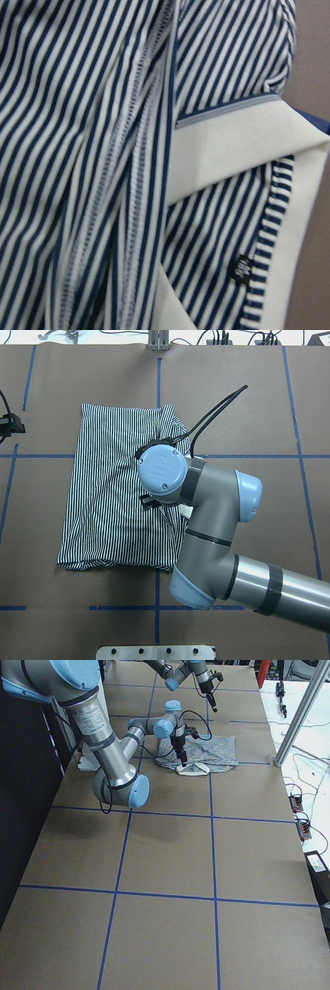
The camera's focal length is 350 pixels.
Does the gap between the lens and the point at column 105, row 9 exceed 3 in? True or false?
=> True
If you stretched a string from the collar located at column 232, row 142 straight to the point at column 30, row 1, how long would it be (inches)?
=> 5.4 in
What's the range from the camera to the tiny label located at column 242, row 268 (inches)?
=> 7.8 in
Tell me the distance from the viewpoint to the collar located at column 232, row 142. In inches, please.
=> 8.1 in
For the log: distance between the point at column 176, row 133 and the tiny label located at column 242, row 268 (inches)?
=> 3.2 in
